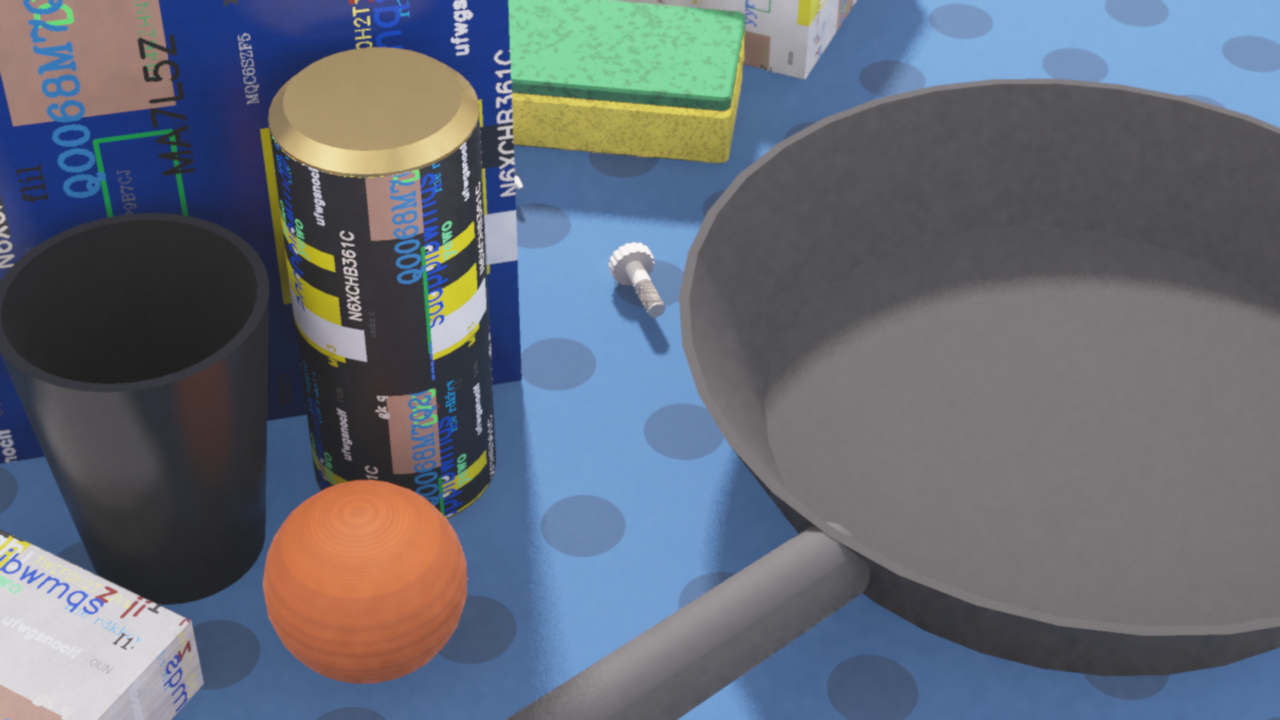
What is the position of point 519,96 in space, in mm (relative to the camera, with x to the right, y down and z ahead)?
(-41, -91, 723)

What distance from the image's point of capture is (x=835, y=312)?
668 mm

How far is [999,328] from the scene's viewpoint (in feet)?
2.176

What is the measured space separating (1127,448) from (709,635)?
7.08 inches

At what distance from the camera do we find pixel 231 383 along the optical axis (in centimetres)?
53.0

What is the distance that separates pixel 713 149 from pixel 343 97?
22.2cm

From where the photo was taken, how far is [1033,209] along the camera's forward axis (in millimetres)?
700

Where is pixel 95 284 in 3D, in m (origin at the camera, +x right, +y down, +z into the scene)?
(-0.147, -0.020, 0.567)

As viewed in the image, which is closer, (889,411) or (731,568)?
(731,568)

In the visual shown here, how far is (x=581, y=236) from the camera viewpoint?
70.1 cm

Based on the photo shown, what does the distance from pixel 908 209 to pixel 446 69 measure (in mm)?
208

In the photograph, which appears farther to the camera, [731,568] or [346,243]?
[731,568]

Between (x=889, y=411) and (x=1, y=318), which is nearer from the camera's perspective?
(x=1, y=318)

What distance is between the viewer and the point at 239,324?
56.8cm

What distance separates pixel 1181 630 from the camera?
0.518 metres

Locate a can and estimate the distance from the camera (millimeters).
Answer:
(389,271), 533 millimeters

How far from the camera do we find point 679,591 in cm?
58.5

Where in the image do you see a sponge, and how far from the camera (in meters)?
(625,78), 0.719 meters

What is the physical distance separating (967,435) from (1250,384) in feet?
0.305
